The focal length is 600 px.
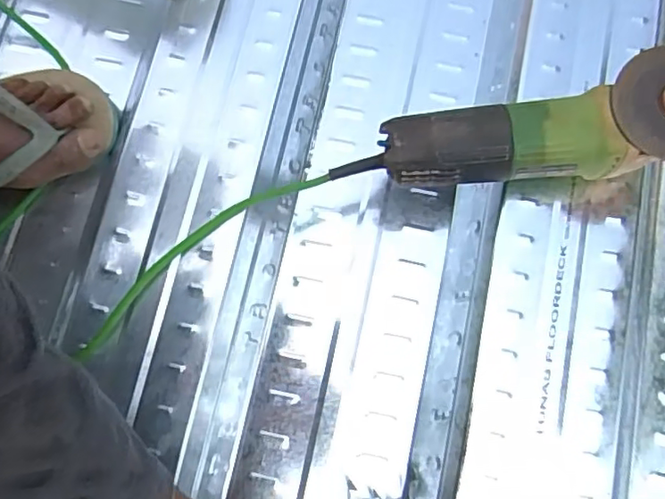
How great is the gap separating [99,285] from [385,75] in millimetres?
327

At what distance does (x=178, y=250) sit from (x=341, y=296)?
14.7 centimetres

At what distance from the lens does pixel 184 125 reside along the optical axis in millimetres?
530

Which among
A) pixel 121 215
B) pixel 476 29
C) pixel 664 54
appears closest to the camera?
pixel 664 54

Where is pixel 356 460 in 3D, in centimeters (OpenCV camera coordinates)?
(2.1, 18.0, 50.7)

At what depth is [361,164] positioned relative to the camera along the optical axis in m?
0.510

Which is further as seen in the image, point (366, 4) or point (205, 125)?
point (366, 4)

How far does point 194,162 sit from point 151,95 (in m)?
0.078

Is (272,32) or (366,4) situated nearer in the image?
(272,32)

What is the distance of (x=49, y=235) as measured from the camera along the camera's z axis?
0.568 m

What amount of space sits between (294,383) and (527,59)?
36.1cm

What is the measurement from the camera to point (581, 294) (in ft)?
1.602

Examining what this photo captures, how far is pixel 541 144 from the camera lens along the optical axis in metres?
0.463

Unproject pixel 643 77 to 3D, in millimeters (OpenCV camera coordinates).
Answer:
(233, -129, 441)

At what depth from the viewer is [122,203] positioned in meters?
0.517

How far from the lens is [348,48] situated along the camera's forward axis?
1.964ft

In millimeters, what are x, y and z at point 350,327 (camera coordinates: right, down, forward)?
(16, 69, 529)

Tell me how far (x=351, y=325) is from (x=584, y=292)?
7.86 inches

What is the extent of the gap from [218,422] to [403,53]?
0.388m

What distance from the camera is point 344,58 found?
597mm

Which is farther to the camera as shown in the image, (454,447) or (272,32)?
(272,32)

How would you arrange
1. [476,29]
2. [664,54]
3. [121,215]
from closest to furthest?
1. [664,54]
2. [121,215]
3. [476,29]

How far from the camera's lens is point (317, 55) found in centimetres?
58.2
